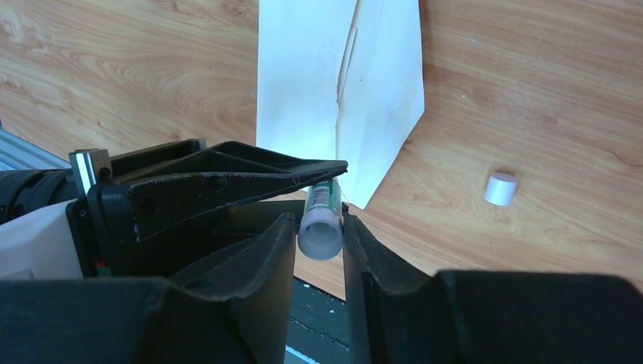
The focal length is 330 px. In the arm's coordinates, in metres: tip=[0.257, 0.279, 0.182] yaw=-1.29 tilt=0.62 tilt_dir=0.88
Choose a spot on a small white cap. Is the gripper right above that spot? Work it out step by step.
Small white cap: at (503, 182)
Spot straight below the gripper: (380, 138)
Gap right in the image ≈ 0.099 m
Gap up in the image ≈ -0.025 m
Image right, in the arm's axes = (cos(yaw), sin(yaw)) = (cos(-1.29), sin(-1.29)) = (0.277, -0.961)
Image up, in the arm's axes = (-sin(yaw), cos(yaw)) = (0.961, 0.277)
Move = gap right × image right + gap up × image up = 0.099 × (0.277, -0.961) + (-0.025) × (0.961, 0.277) = (0.003, -0.102) m
New position = tip + move = (0.257, 0.279) + (0.003, -0.102) = (0.260, 0.177) m
Length of the move = √(0.003² + (-0.102)²) = 0.102 m
Lined up (within 0.02 m)? 0.102 ≥ 0.02, so no
